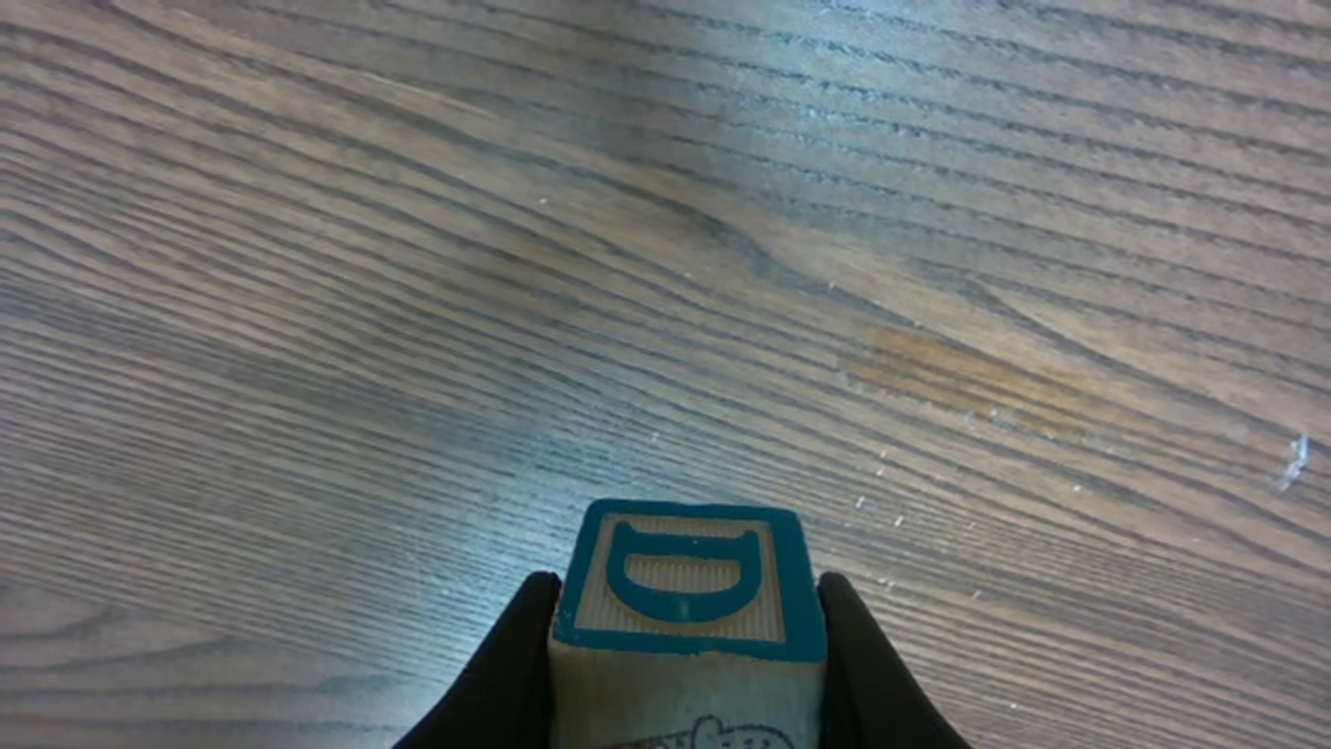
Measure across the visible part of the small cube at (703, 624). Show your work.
Physical span ≈ 3.1 cm
Endpoints: (552, 624), (822, 624)
Span in the image = 822 - 552 = 270 px
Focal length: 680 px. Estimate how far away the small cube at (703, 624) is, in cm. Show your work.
Depth = focal length · physical span / span in the image = 680 · 3.1 / 270 = 7.8 cm
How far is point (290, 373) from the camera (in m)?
0.171
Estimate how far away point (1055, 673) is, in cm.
20.5
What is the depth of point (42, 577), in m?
0.191
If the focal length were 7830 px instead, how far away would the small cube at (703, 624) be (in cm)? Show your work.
Depth = focal length · physical span / span in the image = 7830 · 3.1 / 270 = 89.9 cm
